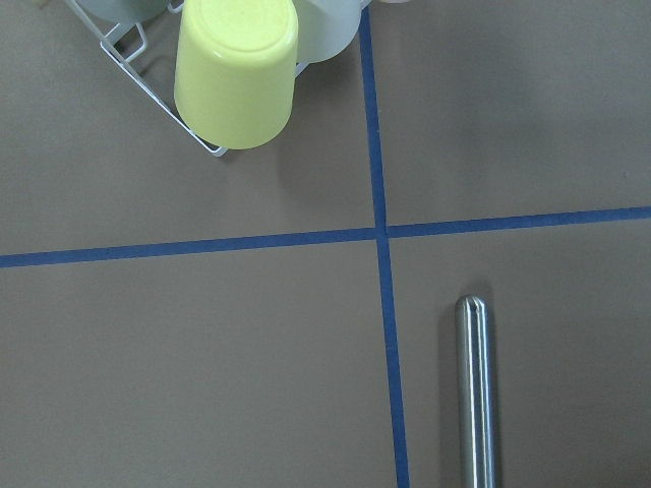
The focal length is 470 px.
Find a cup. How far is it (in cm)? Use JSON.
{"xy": [238, 45], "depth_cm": 23.0}
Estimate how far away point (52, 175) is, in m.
0.384
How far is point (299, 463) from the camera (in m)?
0.373
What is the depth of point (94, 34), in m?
0.390
